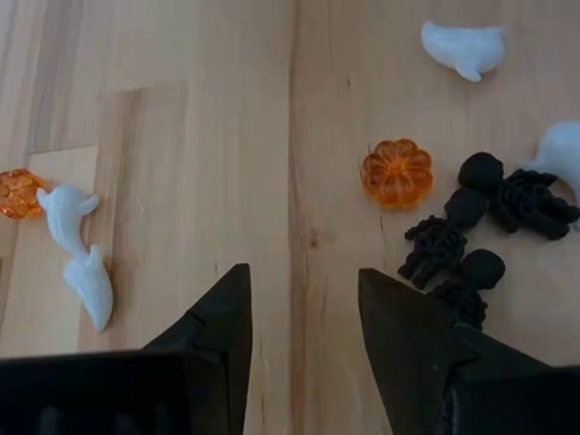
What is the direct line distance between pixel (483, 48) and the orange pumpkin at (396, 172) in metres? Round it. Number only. 0.05
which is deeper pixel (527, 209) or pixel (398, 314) pixel (527, 209)
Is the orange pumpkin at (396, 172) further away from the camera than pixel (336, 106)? No.
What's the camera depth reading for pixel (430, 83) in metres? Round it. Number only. 0.14
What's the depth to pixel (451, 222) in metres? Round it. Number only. 0.12
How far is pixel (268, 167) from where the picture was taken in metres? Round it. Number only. 0.15
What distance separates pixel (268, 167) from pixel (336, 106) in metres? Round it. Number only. 0.03
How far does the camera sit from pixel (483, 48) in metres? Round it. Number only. 0.13
